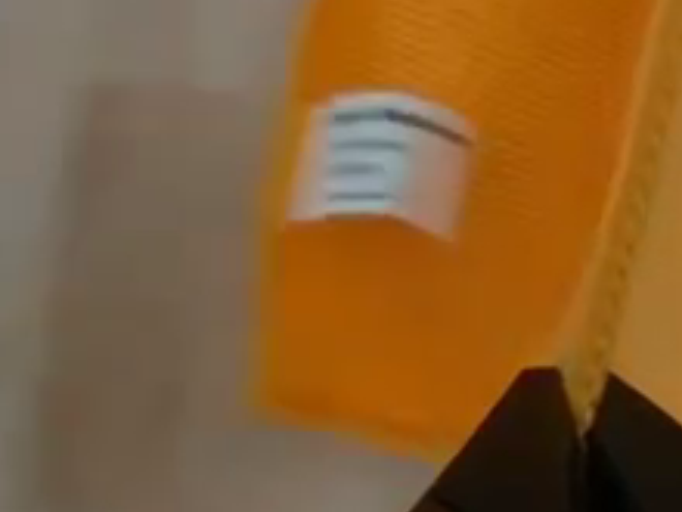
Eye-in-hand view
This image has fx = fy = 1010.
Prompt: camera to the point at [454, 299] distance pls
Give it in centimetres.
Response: approx. 16.5 centimeters

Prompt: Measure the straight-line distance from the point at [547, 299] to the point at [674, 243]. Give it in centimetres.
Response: approx. 2.7 centimeters

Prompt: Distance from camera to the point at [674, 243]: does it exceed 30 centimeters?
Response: nope

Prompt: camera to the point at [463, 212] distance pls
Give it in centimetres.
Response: approx. 16.3 centimeters

